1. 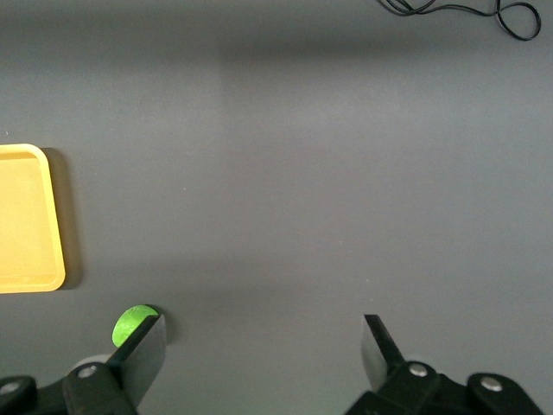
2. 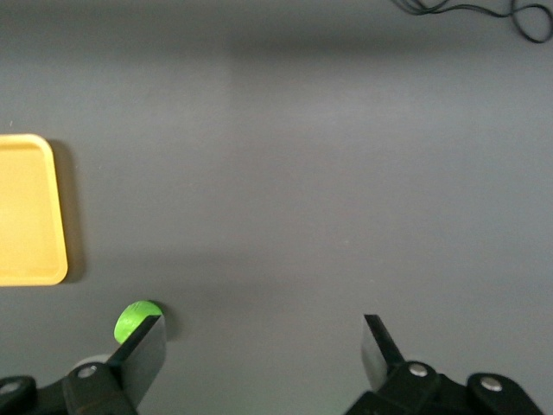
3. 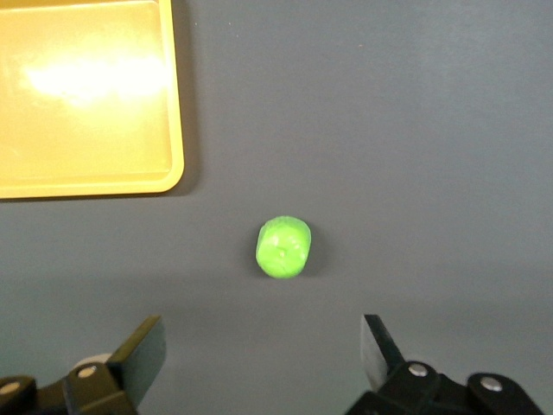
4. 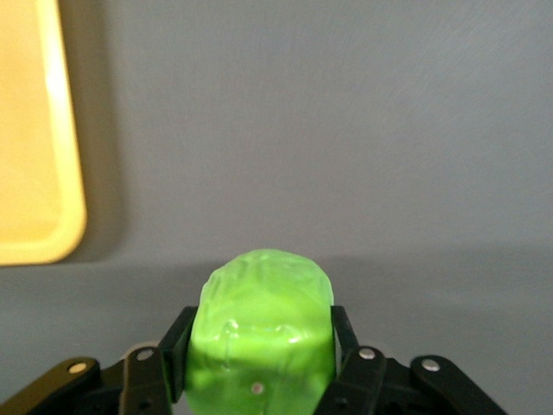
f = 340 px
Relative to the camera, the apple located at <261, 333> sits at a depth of 11.9cm.
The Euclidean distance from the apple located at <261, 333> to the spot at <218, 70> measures 18.4cm.
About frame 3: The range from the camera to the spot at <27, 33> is 42.8cm.
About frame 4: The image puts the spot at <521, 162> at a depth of 23.3cm.
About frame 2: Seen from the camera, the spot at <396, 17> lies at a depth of 53.6cm.
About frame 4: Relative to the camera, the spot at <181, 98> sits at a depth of 23.5cm.
